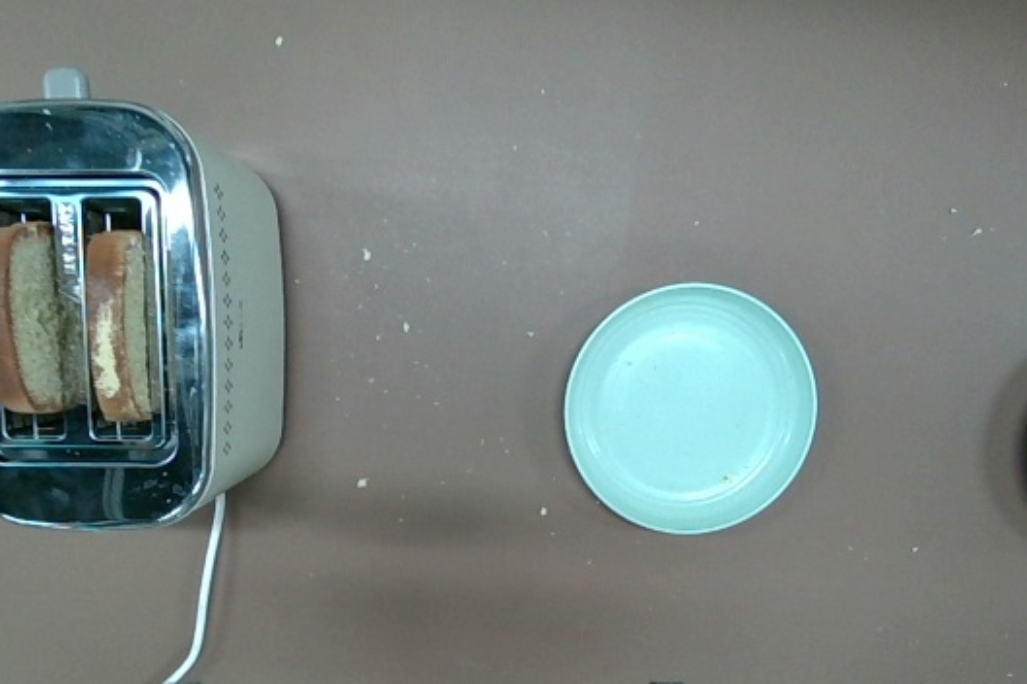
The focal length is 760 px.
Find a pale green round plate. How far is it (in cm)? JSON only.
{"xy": [692, 405], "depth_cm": 60.6}
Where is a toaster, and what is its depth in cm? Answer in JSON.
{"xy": [74, 162], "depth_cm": 41.8}
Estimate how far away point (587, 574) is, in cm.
62.9
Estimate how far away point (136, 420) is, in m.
0.42
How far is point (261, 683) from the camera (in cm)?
64.6
